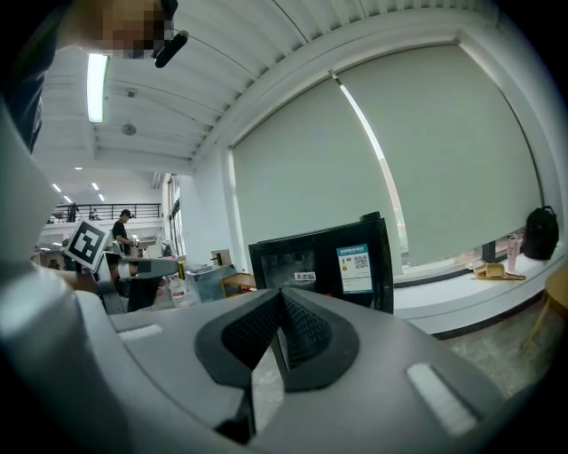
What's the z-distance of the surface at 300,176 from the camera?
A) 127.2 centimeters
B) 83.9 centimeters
A
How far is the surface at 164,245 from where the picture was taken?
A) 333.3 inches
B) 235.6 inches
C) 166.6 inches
C
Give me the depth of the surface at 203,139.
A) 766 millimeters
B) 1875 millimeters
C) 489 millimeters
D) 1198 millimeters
B
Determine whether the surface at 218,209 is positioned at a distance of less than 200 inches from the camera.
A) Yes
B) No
A
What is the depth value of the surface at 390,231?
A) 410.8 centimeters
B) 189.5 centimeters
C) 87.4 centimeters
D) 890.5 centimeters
C
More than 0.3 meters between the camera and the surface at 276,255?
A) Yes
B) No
A
